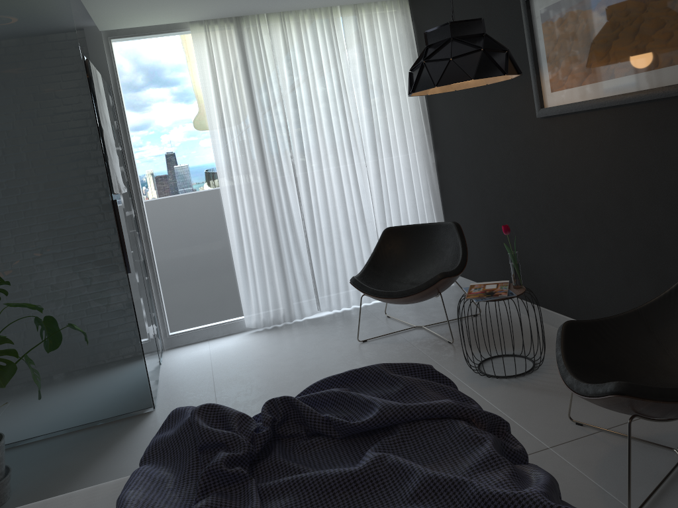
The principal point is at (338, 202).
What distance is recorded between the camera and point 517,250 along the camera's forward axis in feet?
13.2

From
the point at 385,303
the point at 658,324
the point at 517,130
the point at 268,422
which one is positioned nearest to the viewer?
the point at 268,422

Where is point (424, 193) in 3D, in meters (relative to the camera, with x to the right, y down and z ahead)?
(0.74, -0.07, 5.07)

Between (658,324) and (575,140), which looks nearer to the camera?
(658,324)

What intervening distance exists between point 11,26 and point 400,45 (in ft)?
9.60

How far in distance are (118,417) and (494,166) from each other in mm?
2909

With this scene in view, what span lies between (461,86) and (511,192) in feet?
3.15

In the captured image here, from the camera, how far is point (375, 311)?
4.75 metres

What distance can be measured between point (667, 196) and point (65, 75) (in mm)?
3162

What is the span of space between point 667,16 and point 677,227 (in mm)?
929

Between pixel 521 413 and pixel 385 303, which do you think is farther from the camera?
pixel 385 303

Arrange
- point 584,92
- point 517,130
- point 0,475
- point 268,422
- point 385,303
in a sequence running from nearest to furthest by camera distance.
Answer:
point 268,422 → point 0,475 → point 584,92 → point 517,130 → point 385,303

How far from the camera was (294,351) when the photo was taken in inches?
161

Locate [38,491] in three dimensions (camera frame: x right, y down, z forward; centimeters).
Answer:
(-141, 136, 275)

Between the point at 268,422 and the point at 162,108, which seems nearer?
the point at 268,422

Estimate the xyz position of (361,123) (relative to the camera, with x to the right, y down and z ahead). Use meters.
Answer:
(0.19, -0.66, 4.88)

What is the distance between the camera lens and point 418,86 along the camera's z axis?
9.85ft

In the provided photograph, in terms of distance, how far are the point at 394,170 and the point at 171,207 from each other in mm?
1874

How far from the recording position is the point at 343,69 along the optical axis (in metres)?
4.85

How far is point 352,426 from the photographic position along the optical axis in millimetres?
1598

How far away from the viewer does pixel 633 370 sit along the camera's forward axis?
2.31m

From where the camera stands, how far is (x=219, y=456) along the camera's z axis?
1.53 metres

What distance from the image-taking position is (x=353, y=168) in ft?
15.9
